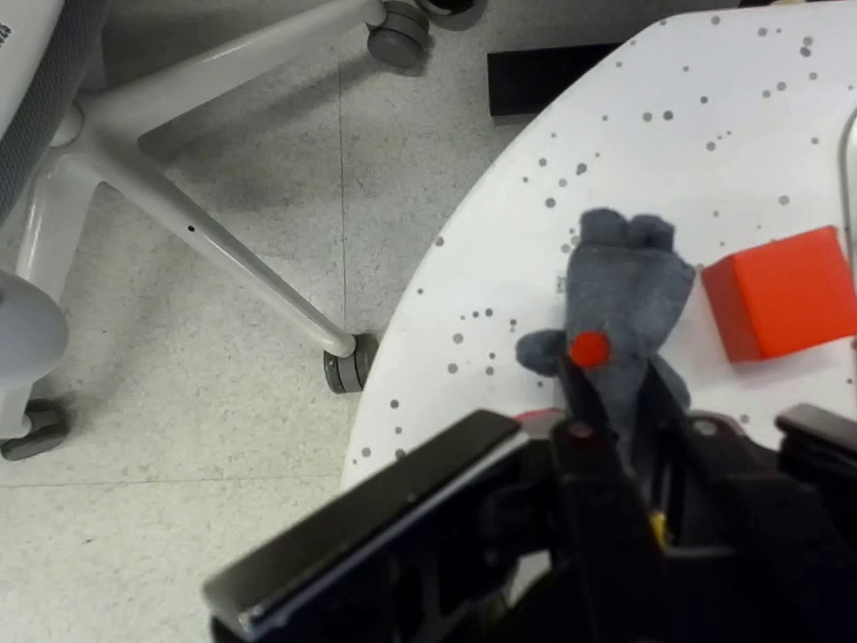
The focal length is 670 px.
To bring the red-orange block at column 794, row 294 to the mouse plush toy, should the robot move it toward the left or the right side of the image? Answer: left
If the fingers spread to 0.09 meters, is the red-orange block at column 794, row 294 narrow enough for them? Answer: yes
